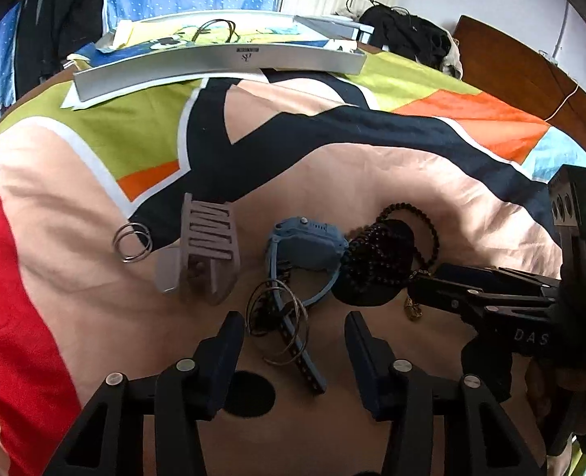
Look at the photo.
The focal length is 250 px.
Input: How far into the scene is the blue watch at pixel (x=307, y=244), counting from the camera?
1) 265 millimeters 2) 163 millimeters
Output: 2
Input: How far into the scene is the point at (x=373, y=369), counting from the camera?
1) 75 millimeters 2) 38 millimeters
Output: 1
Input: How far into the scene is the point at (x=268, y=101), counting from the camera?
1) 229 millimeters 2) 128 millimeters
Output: 1
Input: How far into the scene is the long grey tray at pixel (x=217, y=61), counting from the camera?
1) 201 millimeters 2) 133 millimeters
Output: 1
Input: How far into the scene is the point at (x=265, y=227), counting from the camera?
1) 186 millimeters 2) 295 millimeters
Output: 1
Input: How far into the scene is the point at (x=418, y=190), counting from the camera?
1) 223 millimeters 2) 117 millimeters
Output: 1
